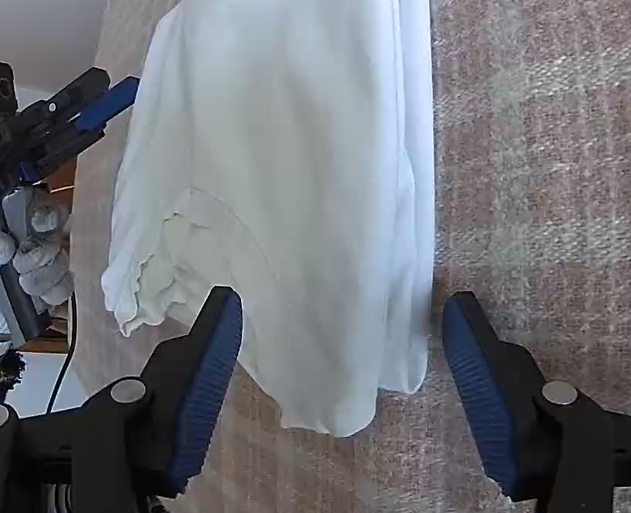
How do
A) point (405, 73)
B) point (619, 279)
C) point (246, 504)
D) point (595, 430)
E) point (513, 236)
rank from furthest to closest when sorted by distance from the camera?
point (246, 504), point (405, 73), point (513, 236), point (619, 279), point (595, 430)

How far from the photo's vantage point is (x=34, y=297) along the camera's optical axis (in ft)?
1.081

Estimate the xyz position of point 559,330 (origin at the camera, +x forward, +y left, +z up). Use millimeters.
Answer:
(98, -55, -19)

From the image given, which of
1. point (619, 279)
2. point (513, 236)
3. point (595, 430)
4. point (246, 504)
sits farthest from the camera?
point (246, 504)

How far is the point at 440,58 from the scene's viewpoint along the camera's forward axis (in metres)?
0.127

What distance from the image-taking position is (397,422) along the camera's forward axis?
0.135 m

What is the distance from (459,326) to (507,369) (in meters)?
0.022

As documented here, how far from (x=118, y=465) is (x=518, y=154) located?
10.6 centimetres

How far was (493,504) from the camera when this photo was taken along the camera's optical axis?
4.23 inches

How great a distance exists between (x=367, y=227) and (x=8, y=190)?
0.980 feet

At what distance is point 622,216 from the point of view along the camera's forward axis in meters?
0.086

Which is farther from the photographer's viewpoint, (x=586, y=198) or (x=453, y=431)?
(x=453, y=431)

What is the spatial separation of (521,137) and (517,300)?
0.039 m

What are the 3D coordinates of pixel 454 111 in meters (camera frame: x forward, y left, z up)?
(0.123, -0.038, 0.039)

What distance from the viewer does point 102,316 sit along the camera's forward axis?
439mm

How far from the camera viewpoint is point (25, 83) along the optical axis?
142.7 centimetres

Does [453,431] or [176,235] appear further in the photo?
[176,235]

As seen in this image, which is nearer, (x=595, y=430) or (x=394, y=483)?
(x=595, y=430)

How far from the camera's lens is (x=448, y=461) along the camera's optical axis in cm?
12.0

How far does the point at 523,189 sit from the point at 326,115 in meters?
0.065

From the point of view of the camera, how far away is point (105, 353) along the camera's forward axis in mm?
417

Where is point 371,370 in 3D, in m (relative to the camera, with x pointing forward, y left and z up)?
(0.137, -0.016, -0.034)
